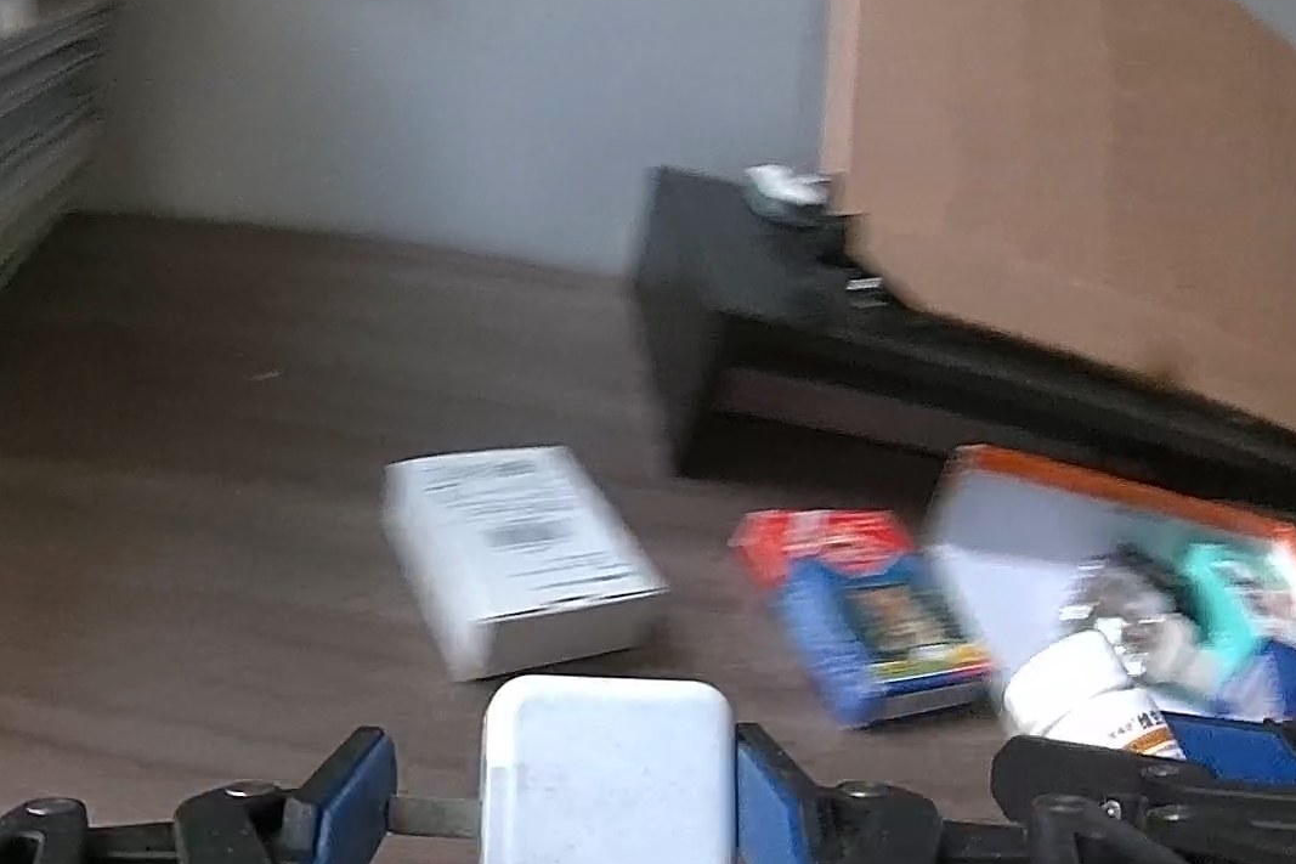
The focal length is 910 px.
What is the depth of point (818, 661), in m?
0.29
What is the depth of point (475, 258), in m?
0.51
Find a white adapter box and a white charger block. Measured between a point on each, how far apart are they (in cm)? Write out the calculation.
White adapter box: at (526, 572), depth ≈ 26.5 cm
White charger block: at (607, 781), depth ≈ 13.2 cm
Offset in the image plane ≈ 3.1 cm
Depth offset = 26.5 − 13.2 = 13.3 cm
Straight-line distance = √(offset in the image plane² + depth offset²) = √(3.1² + 13.3²) = 13.7 cm
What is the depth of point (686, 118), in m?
0.48
